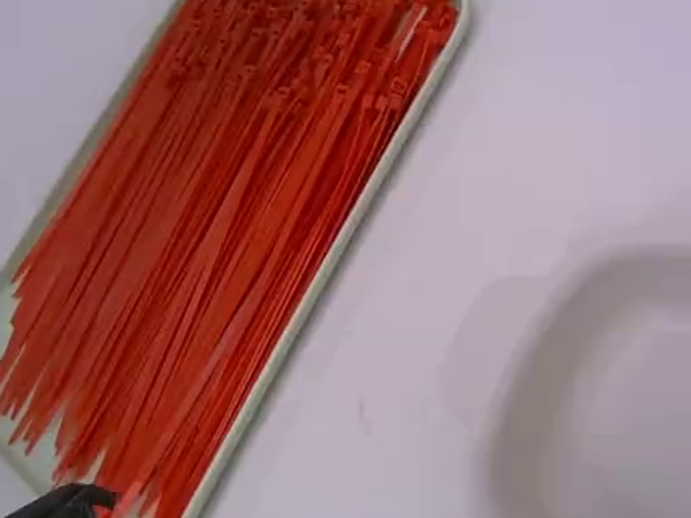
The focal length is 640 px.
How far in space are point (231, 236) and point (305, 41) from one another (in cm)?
14.0

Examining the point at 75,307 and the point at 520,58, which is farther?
the point at 75,307

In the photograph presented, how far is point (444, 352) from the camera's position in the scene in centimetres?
29.5

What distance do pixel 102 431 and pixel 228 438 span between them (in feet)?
0.32

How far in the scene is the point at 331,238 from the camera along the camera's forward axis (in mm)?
338

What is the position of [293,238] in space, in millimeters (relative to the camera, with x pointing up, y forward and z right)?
(11, 354, -28)

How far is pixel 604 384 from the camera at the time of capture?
25.0 cm

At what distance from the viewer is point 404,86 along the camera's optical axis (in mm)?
352

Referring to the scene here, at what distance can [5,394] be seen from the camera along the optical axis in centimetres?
43.5

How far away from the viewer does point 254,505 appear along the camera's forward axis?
12.29 inches

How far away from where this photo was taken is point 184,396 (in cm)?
35.0

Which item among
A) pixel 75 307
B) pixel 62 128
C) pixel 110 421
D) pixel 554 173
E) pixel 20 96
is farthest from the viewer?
pixel 20 96

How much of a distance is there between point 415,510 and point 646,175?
0.18 meters

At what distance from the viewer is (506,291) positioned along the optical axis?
0.29m

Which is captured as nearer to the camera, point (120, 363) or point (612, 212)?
point (612, 212)

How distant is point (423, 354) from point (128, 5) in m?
0.44

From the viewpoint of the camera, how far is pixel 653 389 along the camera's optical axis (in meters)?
0.24

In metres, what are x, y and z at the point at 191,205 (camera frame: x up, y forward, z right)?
(0.033, 0.407, -0.095)

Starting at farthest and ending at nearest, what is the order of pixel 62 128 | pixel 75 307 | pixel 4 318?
pixel 62 128 > pixel 4 318 > pixel 75 307

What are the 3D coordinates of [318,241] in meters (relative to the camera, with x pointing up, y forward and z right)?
(0.009, 0.339, -0.013)

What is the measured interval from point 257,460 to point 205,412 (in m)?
0.04

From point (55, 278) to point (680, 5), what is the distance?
1.379 ft

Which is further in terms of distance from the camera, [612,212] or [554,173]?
[554,173]
